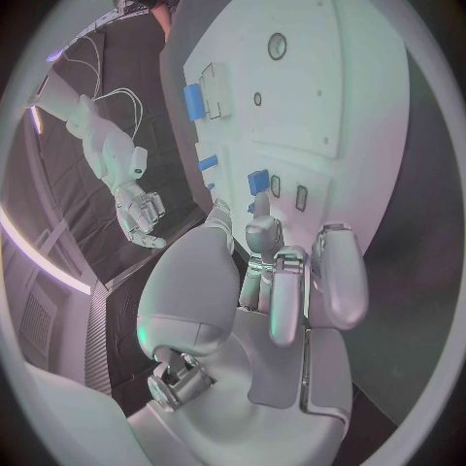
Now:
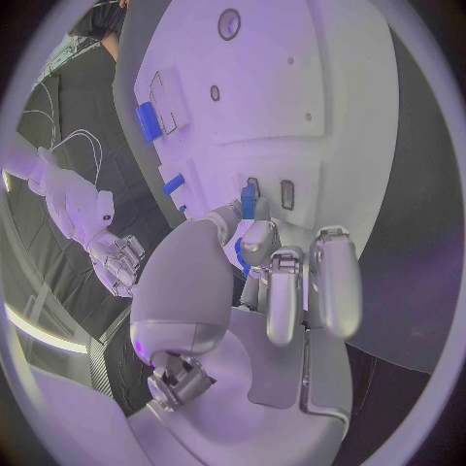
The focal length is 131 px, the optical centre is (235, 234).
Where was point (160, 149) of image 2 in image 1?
[200, 128]
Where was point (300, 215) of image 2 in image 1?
[309, 217]
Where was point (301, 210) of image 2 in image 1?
[310, 213]
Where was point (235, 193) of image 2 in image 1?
hidden
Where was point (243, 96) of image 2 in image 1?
[279, 109]
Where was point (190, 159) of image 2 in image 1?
[227, 146]
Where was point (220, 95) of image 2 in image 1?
[262, 102]
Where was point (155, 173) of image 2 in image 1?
[191, 148]
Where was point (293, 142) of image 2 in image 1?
[312, 157]
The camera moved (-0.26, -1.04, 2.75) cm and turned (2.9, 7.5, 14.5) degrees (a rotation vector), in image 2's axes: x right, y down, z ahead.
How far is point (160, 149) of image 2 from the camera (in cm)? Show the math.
In image 1: (200, 128)
Lens distortion: too large to triangulate
Depth ≈ 23.8 cm
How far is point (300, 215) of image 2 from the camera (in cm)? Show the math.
In image 1: (309, 217)
Lens distortion: too large to triangulate
Depth ≈ 11.0 cm
